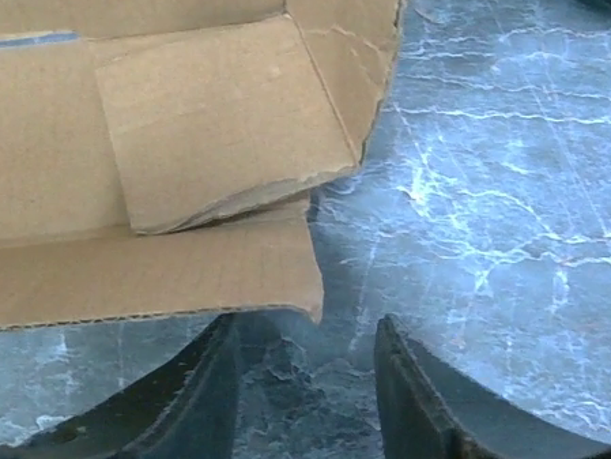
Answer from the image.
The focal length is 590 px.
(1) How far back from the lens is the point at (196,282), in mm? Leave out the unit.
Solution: 126
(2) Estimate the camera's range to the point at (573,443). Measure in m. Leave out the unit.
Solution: 0.072
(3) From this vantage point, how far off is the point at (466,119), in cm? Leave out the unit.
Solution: 16.9
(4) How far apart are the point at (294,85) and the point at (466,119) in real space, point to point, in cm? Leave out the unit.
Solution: 5.0
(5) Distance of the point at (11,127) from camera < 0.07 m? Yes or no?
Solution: No
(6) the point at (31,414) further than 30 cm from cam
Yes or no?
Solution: No
